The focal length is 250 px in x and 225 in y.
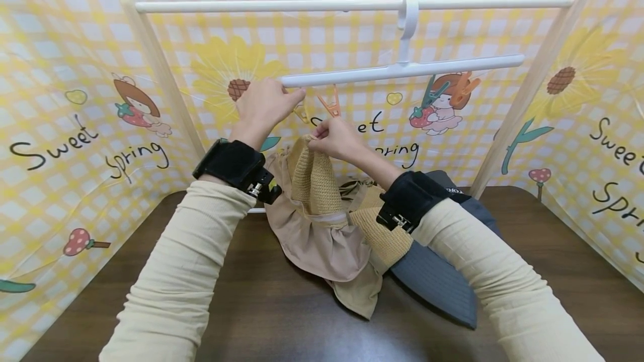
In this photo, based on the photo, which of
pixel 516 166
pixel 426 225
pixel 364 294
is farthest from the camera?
pixel 516 166

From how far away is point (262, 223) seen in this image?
0.561 m

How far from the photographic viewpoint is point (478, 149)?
611 millimetres

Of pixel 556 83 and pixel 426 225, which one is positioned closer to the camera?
pixel 426 225

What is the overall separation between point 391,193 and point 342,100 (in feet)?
0.912

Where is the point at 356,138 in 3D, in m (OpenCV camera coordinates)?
(0.033, -0.066, 0.337)

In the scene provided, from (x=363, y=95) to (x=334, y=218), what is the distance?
27.6cm

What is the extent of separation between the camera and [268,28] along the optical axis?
381 mm

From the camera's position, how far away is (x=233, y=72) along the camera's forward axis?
0.432 m

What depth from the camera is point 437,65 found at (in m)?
0.369

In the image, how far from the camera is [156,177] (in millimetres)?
648

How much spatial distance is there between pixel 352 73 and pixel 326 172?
17.5 centimetres

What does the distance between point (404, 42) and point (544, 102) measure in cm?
38.6

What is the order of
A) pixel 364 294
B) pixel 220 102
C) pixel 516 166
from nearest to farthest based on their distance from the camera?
pixel 364 294 < pixel 220 102 < pixel 516 166

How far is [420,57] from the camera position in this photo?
0.440 metres

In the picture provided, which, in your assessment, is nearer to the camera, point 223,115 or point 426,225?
point 426,225

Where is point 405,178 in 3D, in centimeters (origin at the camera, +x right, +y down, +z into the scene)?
(8.6, -0.4, 28.7)

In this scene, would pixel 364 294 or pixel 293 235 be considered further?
pixel 293 235

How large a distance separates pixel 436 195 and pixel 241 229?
436 millimetres

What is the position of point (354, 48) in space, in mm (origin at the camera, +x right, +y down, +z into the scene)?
(37, -248, 411)

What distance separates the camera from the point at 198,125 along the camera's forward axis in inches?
19.98

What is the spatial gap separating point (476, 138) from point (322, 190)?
0.433 metres

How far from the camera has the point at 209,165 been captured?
9.97 inches
